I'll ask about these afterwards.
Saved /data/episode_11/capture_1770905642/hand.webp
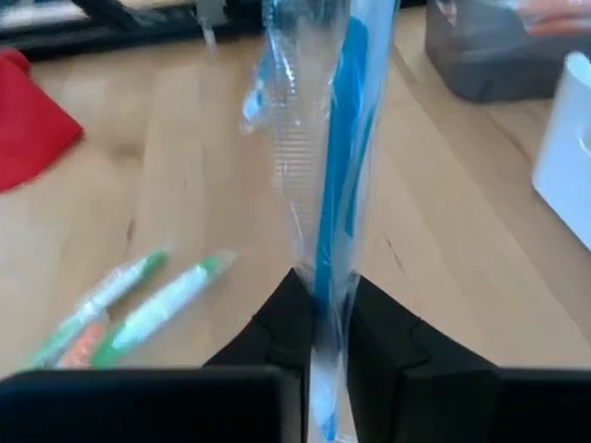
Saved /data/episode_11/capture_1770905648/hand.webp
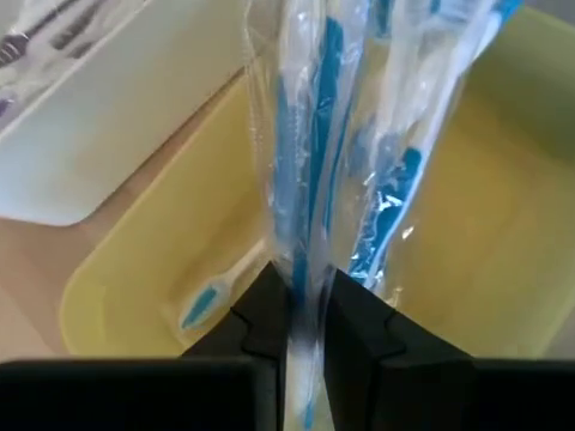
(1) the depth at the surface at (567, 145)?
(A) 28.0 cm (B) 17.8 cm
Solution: (B)
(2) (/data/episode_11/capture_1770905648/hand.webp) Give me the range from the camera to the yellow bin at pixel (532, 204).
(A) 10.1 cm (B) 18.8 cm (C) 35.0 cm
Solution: (B)
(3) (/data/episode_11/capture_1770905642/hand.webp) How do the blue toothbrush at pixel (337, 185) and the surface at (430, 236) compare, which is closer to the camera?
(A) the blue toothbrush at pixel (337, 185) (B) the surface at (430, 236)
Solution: (A)
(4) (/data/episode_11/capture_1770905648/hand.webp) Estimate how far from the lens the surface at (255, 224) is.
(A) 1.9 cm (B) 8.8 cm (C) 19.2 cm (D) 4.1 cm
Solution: (C)
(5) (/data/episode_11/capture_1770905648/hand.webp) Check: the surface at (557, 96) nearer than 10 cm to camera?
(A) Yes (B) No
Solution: (B)
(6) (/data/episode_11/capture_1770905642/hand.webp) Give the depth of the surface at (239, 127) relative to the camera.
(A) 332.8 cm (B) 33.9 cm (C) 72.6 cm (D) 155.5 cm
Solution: (B)
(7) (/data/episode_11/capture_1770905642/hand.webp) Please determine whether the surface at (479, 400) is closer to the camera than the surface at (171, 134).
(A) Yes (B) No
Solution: (A)
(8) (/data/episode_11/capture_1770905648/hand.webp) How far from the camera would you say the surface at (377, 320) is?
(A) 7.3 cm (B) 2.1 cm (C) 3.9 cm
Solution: (A)
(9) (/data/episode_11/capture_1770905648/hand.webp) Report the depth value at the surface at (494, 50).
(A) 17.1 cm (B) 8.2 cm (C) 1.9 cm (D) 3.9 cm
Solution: (A)
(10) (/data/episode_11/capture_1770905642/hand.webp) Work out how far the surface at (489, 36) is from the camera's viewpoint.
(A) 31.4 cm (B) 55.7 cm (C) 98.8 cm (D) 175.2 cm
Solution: (A)
